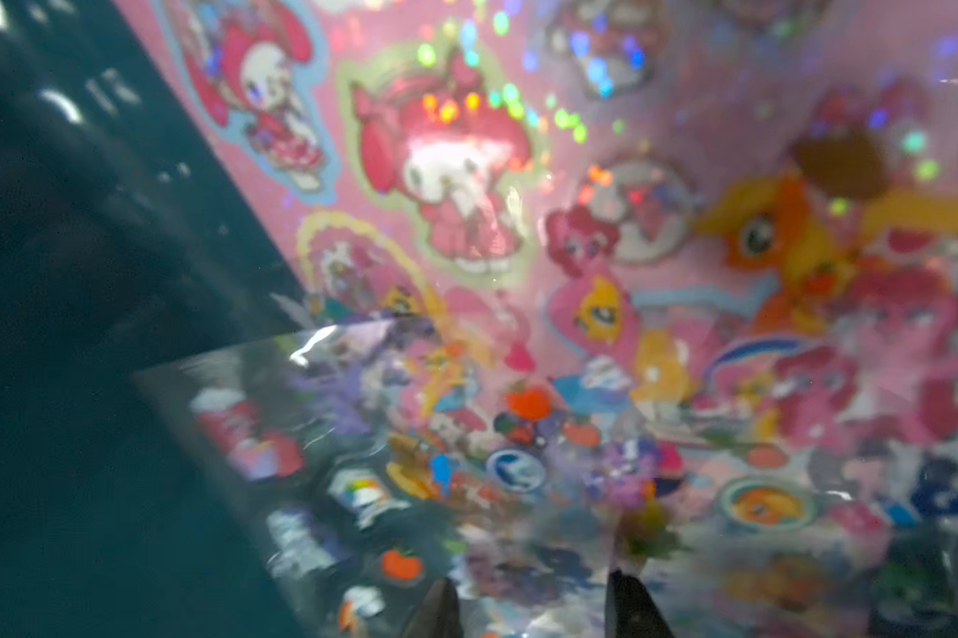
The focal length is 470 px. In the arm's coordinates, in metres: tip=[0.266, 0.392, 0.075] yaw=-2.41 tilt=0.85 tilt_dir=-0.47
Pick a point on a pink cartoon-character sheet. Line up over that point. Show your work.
Pink cartoon-character sheet: at (615, 134)
Spot straight below the gripper: (545, 586)
Gap right in the picture ≈ 0.031 m
Gap up in the picture ≈ 0.058 m
Picture right, in the arm's axes = (cos(yaw), sin(yaw)) = (cos(-2.41), sin(-2.41)) = (-0.744, -0.668)
Picture up, in the arm's axes = (-sin(yaw), cos(yaw)) = (0.668, -0.744)
Move = gap right · picture right + gap up · picture up = 0.031 · (-0.744, -0.668) + 0.058 · (0.668, -0.744) = (0.016, -0.064) m
Goal = tip + move = (0.266, 0.392) + (0.016, -0.064) = (0.282, 0.328) m
Distance to move = √(0.016² + (-0.064)²) = 0.066 m
Lined up to begin with (within 0.02 m)? 0.066 ≥ 0.02, so no
